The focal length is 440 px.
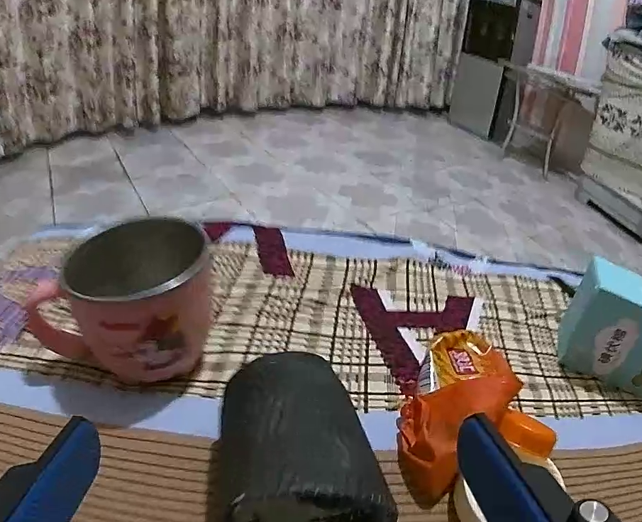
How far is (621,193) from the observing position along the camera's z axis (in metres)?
1.77

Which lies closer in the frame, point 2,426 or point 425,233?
point 2,426

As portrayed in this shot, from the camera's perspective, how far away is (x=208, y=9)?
1864 millimetres

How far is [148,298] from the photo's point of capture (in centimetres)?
17.8

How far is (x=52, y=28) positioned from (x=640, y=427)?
2219 mm

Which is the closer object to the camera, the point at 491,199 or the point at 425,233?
the point at 425,233

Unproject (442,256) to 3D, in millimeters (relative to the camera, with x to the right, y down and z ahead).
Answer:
(105, -5, 371)

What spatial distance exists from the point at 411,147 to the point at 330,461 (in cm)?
220.8

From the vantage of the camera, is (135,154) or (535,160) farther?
(535,160)

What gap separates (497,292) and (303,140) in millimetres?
1834

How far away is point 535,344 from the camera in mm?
296

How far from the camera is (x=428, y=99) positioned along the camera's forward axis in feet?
9.21

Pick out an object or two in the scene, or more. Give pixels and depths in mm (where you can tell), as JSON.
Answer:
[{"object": "pink mug", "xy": [133, 308], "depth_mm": 177}, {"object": "orange snack wrapper", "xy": [454, 406], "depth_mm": 199}, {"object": "cream lid", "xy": [472, 510]}, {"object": "pale blue box", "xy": [631, 335], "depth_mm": 246}, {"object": "orange cap", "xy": [531, 435], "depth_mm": 195}]

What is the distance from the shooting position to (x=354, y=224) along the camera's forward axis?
1417 mm

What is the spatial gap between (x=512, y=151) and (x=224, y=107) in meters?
1.71

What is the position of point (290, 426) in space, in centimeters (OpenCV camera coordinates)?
(-1.0, 5.8, 14.6)

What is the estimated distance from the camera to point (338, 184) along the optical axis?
1.67m

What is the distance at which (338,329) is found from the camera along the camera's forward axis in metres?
0.28
